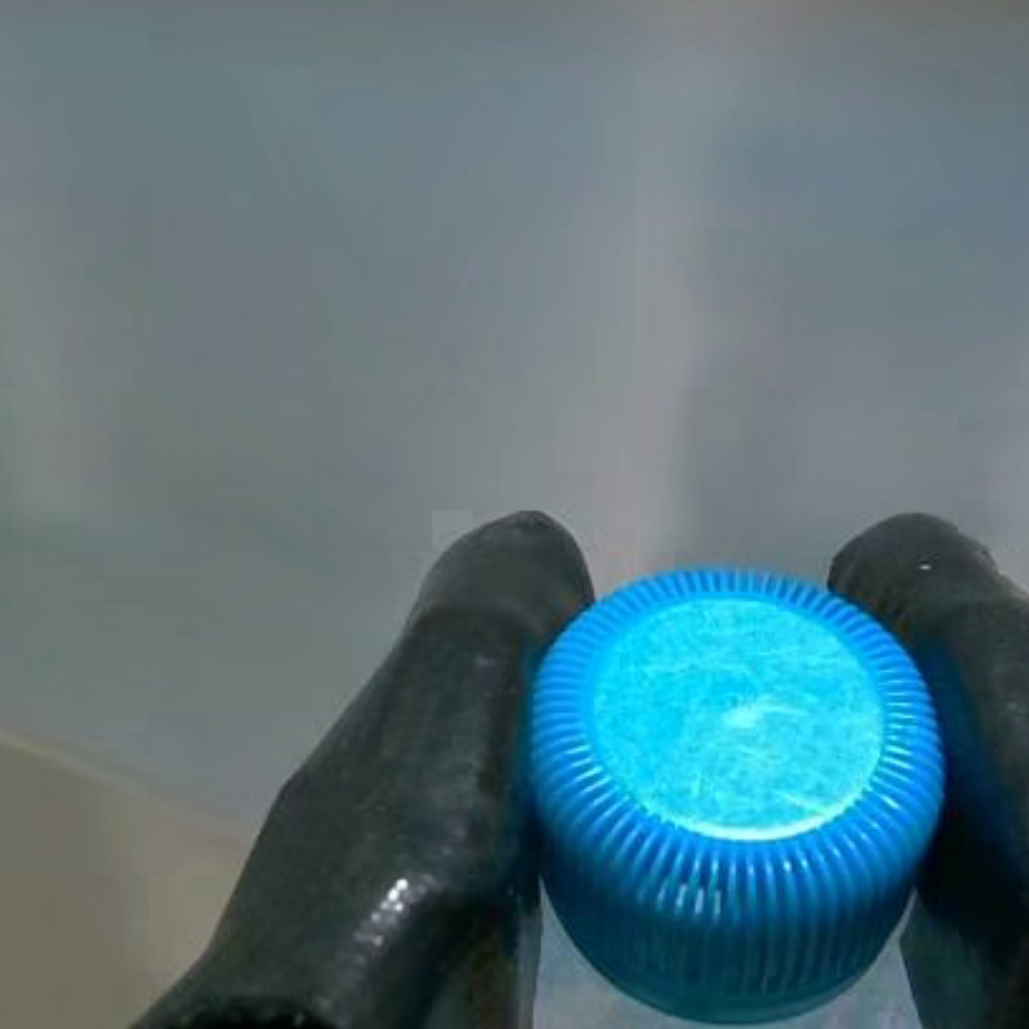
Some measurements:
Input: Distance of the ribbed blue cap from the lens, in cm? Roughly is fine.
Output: 7 centimetres
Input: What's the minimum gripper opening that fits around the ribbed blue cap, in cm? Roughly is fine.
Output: 3 centimetres
